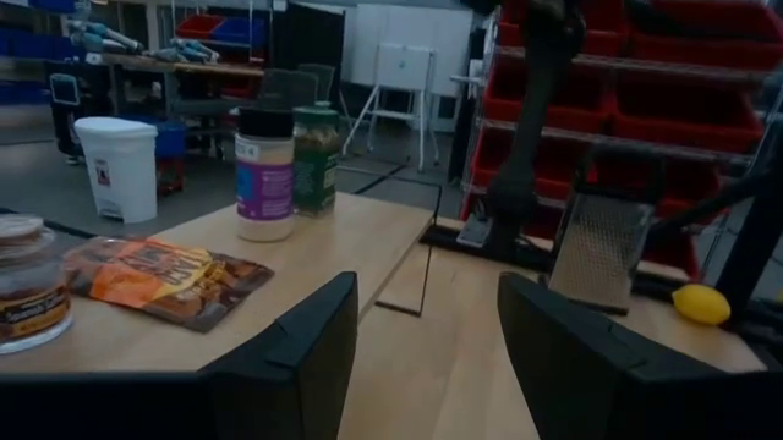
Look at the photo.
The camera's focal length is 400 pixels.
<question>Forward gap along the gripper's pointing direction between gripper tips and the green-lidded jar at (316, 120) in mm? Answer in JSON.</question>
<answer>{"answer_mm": 308}</answer>
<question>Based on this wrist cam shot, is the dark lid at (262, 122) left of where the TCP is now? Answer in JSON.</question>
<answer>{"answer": true}</answer>
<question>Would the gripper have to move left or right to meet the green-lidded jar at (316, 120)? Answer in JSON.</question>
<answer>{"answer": "left"}</answer>
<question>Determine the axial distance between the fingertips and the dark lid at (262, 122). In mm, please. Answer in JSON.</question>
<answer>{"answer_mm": 226}</answer>
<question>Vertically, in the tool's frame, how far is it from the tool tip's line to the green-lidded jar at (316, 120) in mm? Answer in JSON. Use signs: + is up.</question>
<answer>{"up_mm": 18}</answer>
